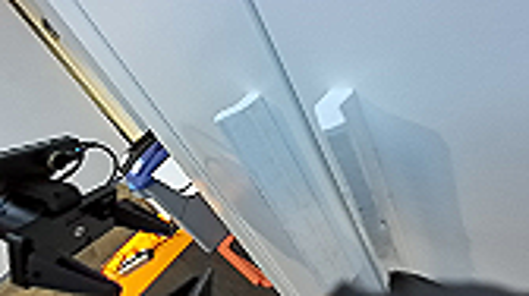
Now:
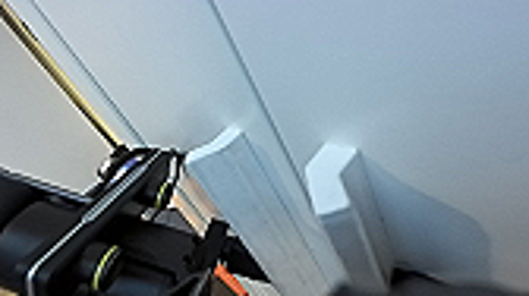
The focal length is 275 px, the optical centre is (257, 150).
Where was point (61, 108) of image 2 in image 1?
[78, 105]
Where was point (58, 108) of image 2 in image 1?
[75, 105]
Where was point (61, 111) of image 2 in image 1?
[78, 108]
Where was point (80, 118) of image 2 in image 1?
[95, 114]
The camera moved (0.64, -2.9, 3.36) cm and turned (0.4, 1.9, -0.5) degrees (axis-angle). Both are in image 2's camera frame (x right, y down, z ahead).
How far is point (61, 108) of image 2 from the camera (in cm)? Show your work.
In image 1: (78, 105)
Lens distortion: small
Corrected for the turn = (78, 105) rotated by (-0.4, -1.9, 0.5) degrees = (65, 104)
Disparity in x = 65 - 61 = 4 px, too small to triangulate
Estimated depth ≈ 180.2 cm
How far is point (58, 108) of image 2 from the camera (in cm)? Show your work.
In image 1: (75, 105)
Lens distortion: small
Corrected for the turn = (75, 105) rotated by (-0.4, -1.9, 0.5) degrees = (62, 104)
Disparity in x = 62 - 58 = 4 px, too small to triangulate
Estimated depth ≈ 179.1 cm
